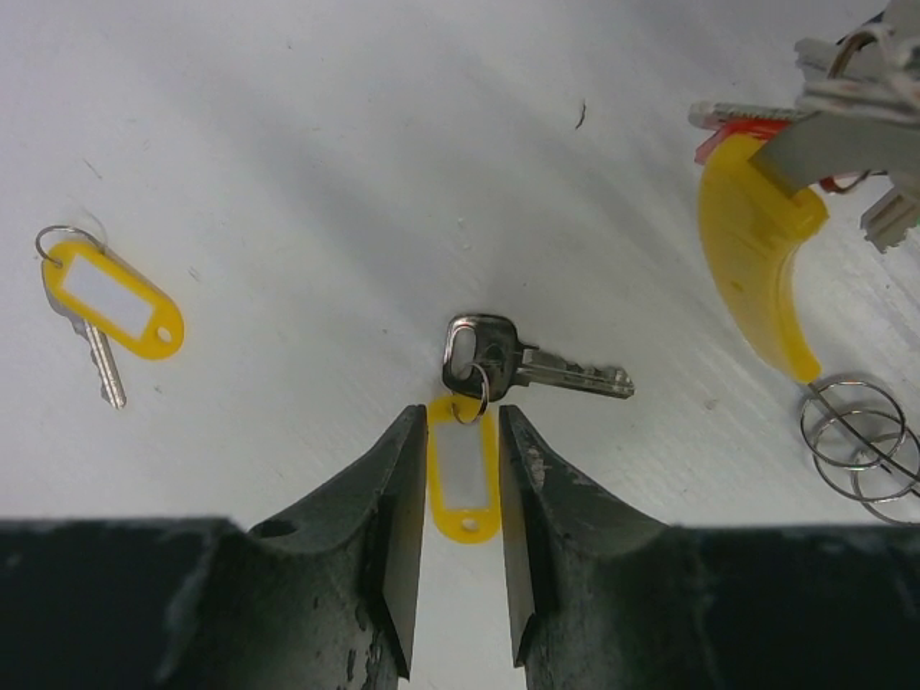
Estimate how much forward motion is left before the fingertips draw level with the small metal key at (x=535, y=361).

About 0.5 in.

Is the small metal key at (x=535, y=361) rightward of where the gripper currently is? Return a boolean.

true

